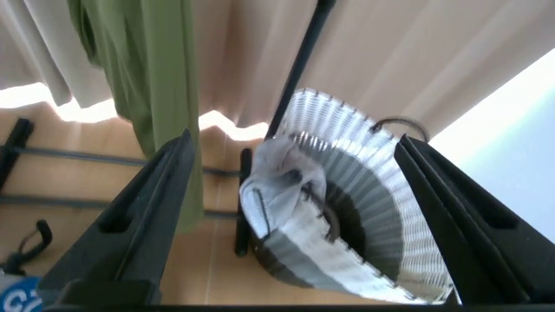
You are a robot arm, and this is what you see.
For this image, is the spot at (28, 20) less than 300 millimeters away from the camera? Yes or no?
no
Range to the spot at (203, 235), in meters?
0.854 meters
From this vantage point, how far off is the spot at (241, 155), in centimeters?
101.3 centimeters
